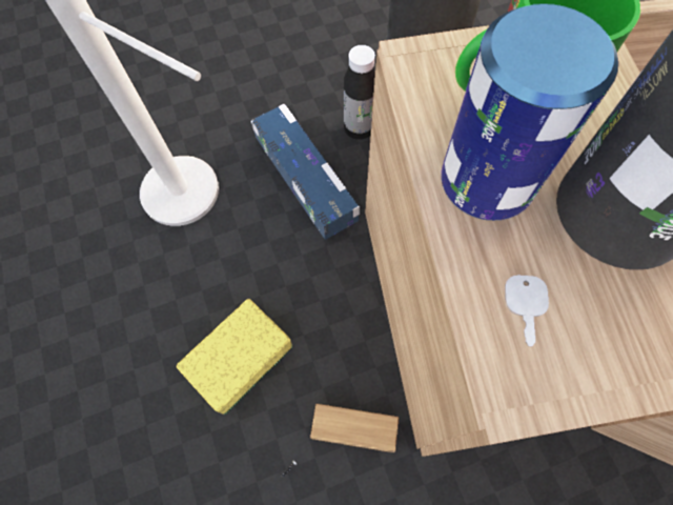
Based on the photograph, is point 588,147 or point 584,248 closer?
point 588,147

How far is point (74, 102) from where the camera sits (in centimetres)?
74.0

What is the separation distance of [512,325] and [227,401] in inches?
13.12

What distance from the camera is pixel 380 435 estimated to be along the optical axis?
52.5 centimetres

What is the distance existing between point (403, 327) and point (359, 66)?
1.011 ft

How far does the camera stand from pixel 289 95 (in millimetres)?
738

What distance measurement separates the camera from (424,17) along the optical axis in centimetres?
47.0

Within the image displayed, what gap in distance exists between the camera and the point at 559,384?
296 millimetres

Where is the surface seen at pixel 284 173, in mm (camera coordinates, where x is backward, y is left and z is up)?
(-655, 68, 104)

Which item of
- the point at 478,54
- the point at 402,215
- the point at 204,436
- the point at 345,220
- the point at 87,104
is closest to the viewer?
the point at 478,54

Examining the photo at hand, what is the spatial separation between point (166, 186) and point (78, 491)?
359 mm

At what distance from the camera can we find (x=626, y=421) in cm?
47.5

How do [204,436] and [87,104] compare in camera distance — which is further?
[87,104]

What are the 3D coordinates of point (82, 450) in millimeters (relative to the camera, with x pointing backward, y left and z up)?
(-547, 278, -217)

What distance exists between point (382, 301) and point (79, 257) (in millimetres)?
390

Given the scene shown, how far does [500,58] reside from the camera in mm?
238

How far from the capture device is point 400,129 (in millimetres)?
371

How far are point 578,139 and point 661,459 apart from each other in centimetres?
37.8

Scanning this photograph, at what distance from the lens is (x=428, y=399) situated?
0.428 meters

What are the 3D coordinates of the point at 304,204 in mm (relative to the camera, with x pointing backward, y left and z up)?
(-645, 41, 62)

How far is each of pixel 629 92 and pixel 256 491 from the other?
49.1cm

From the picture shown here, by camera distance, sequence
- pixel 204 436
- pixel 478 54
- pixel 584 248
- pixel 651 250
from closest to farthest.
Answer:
pixel 478 54 < pixel 651 250 < pixel 584 248 < pixel 204 436

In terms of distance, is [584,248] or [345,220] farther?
[345,220]
